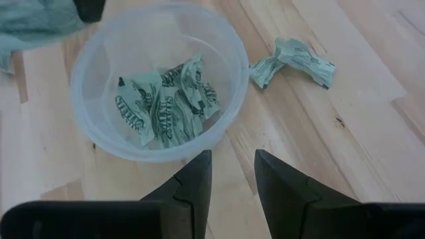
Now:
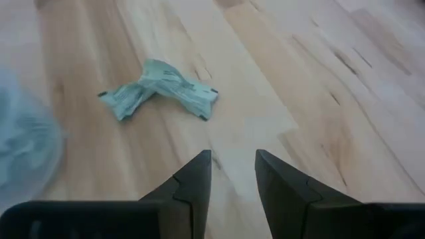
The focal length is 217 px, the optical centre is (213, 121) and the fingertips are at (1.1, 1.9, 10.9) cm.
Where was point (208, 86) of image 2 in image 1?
[325, 60]
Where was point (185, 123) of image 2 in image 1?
[310, 90]
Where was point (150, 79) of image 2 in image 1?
[287, 55]
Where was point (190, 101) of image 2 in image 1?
[319, 73]
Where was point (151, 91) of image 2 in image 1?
[282, 65]
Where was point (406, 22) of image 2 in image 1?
out of view
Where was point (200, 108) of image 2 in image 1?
[325, 79]
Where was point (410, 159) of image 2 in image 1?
out of view
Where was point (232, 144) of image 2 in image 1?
[352, 108]
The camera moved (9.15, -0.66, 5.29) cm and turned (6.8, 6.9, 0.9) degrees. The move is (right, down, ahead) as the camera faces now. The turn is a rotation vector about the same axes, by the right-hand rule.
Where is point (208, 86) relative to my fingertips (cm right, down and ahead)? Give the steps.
Match in image 1: (325, 60)
Lens distortion: small
Without the rotation = (325, 60) rotated by (-6.8, -6.9, -0.9) degrees = (291, 88)
Disparity in x = 291 - 208 = 83 px
Pixels from centre = 291 - 213 = 78 px
Depth = (focal length * move right - pixels from centre * move ahead) / disparity = (217 * 9.15 - 78 * 5.29) / 83 = (1985.55 - 412.62) / 83 = 1572.93 / 83 = 19.0 cm
Right of the camera = (x - centre x) * depth / focal length = (208 - 213) * 19.0 / 217 = -0.4 cm
Down from the camera = (y - centre y) * depth / focal length = (86 - 121) * 19.0 / 217 = -3.1 cm
From the fingertips = (right, down, depth) - fingertips = (-0.4, -3.1, 19.0) - (1.1, 1.9, 10.9) = (-1.5, -5.0, 8.1) cm
Between the fingers? no
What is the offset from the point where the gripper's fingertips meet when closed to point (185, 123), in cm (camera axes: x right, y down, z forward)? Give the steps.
Match in image 1: (310, 90)
Lens distortion: small
Without the rotation = (310, 90) rotated by (-6.8, -6.9, -0.9) degrees = (279, 116)
Disparity in x = 279 - 185 = 94 px
Pixels from centre = 279 - 213 = 66 px
Depth = (focal length * move right - pixels from centre * move ahead) / disparity = (217 * 9.15 - 66 * 5.29) / 94 = (1985.55 - 349.14) / 94 = 1636.41 / 94 = 17.4 cm
Right of the camera = (x - centre x) * depth / focal length = (185 - 213) * 17.4 / 217 = -2.2 cm
Down from the camera = (y - centre y) * depth / focal length = (123 - 121) * 17.4 / 217 = 0.2 cm
From the fingertips = (right, down, depth) - fingertips = (-2.2, 0.2, 17.4) - (1.1, 1.9, 10.9) = (-3.3, -1.7, 6.5) cm
Between the fingers? no
